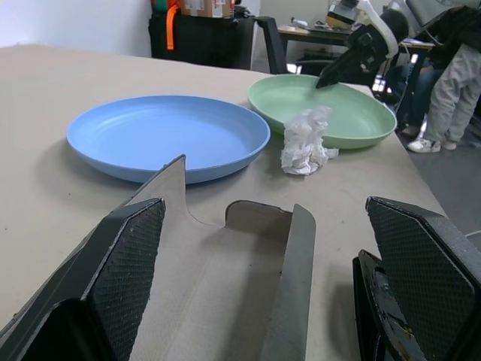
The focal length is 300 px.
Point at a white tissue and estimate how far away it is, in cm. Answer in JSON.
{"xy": [304, 156], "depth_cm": 26.7}
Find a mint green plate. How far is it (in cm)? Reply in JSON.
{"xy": [361, 122], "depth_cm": 40.4}
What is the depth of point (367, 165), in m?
0.318
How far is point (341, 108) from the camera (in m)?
0.430
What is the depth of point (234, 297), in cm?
16.3
